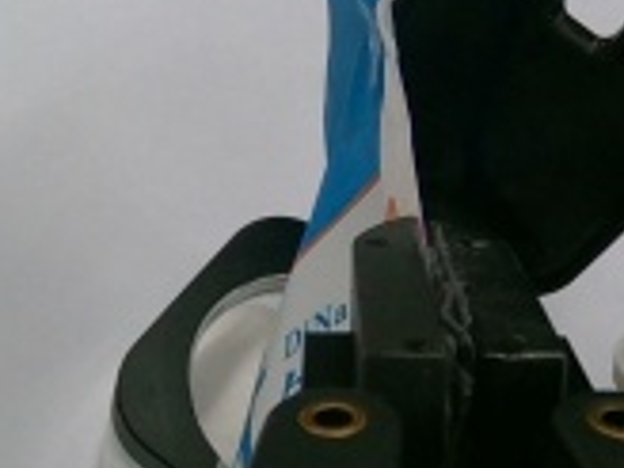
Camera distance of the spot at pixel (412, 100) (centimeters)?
19.9 cm, roughly.
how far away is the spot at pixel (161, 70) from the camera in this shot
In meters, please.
Roughly 0.336 m.
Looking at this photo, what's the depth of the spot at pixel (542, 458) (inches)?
The spot at pixel (542, 458) sits about 3.0 in away.
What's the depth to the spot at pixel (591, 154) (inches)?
7.2 in or so.
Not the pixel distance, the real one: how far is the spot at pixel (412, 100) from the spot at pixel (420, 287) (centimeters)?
Approximately 11.1 cm.
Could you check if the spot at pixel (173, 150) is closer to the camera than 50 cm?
yep
